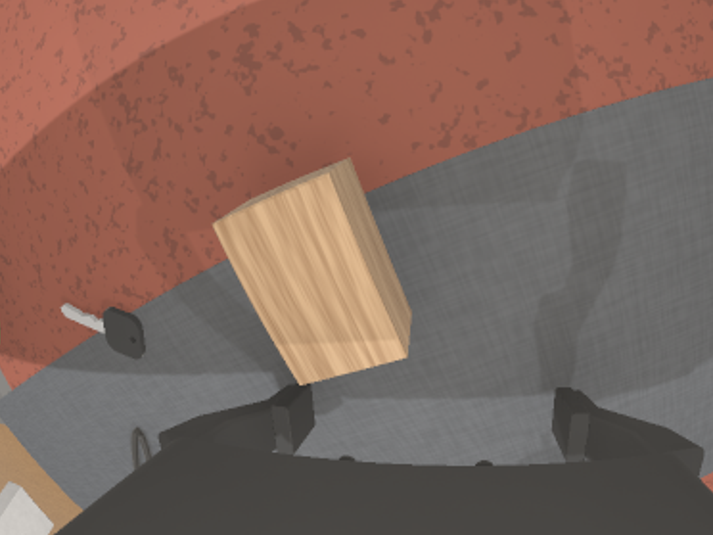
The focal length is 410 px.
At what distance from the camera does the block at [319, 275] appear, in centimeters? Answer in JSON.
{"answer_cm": 11.4}
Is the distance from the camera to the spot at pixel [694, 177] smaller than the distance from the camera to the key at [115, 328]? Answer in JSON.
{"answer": true}
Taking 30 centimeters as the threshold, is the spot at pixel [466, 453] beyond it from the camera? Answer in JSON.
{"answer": false}
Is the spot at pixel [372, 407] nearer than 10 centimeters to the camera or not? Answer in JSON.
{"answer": false}
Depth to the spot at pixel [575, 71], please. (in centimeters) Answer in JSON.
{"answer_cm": 10.5}
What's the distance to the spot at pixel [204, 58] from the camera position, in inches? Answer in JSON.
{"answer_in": 4.9}
